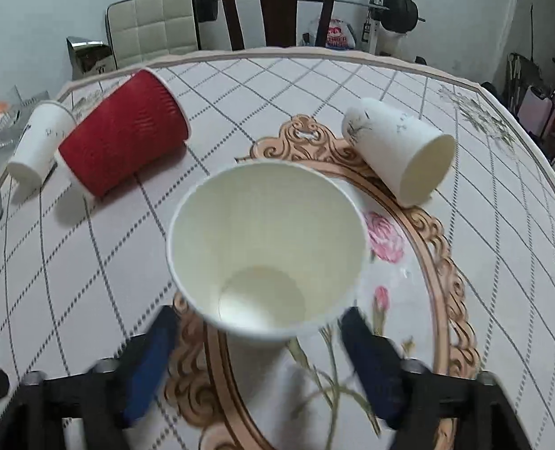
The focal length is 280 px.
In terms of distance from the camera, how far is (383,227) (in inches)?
8.11

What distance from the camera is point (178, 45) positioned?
0.925 metres

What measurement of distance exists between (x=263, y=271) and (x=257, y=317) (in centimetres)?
3.2

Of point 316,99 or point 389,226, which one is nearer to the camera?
point 389,226

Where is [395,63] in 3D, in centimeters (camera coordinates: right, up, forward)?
(22.8, 30.8, 42.4)

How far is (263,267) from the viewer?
18.2 cm

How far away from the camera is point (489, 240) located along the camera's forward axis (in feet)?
0.667

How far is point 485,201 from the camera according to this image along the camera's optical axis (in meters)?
0.232

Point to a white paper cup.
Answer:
(267, 247)

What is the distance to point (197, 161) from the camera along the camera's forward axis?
241 millimetres

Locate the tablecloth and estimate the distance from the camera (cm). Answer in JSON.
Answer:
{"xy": [416, 337], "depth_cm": 15.6}

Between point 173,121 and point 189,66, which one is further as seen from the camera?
point 189,66

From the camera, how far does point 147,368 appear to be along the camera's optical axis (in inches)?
2.89

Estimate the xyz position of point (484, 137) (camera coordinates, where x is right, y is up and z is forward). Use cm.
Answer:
(30.8, 13.2, 30.8)

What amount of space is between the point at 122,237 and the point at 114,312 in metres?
0.062

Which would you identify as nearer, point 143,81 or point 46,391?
point 46,391

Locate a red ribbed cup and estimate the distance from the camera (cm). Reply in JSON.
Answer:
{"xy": [124, 139], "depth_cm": 18.8}

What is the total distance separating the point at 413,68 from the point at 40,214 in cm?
62.6

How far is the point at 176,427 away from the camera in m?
0.118

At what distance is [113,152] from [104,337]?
14.1 cm
